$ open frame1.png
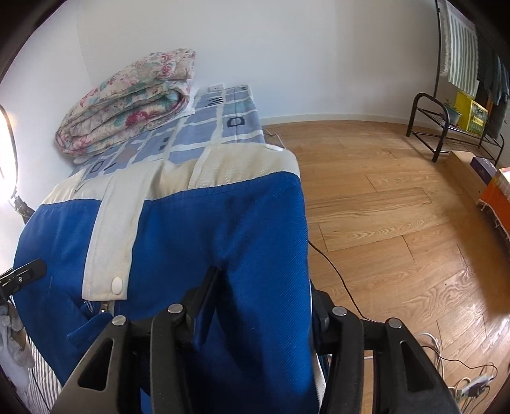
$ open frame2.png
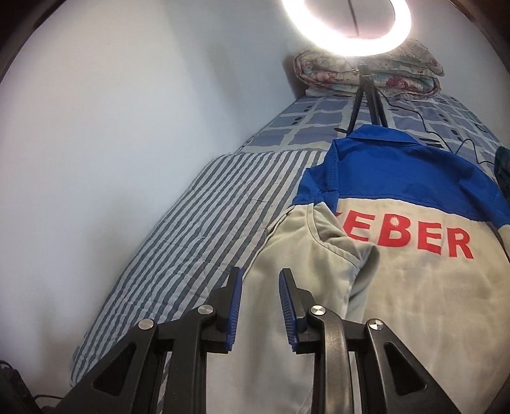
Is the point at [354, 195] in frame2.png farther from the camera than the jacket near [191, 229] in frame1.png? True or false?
True.
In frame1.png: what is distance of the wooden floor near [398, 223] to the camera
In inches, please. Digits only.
23.2
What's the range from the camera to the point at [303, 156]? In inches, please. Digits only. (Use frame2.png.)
15.6
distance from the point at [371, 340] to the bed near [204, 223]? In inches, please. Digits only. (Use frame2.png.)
12.5
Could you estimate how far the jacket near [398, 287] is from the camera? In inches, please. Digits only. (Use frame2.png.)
6.0
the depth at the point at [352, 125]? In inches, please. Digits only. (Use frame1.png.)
41.4
